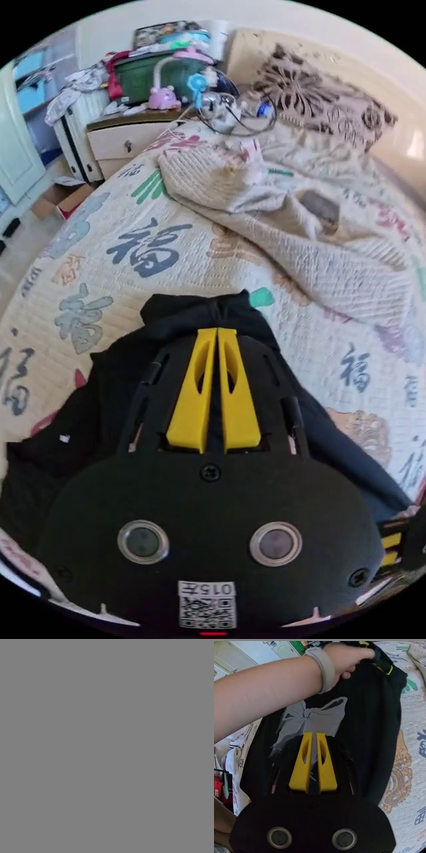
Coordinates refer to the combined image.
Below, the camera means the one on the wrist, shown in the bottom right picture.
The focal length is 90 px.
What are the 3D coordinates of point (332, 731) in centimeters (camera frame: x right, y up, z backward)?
(2.8, 3.7, -20.6)

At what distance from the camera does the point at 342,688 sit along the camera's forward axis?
0.712ft

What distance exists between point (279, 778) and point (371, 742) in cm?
17.1

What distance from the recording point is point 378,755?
15.3 cm

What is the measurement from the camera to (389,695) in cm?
15.6

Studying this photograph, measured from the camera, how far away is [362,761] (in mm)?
164

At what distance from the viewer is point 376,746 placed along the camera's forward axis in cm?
15.8

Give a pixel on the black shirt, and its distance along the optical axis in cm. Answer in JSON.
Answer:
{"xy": [371, 714], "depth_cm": 17.2}

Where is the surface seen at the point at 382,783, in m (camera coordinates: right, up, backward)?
(0.117, -0.071, -0.138)

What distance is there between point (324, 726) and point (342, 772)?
161mm

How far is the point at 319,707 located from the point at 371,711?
139mm

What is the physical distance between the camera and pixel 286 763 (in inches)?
2.98

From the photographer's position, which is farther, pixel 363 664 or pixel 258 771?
pixel 258 771

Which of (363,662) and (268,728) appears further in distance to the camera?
(268,728)

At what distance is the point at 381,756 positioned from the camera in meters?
0.151

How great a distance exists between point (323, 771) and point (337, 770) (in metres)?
0.012

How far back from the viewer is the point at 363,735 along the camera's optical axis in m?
0.173

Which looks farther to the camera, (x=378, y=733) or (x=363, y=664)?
(x=363, y=664)
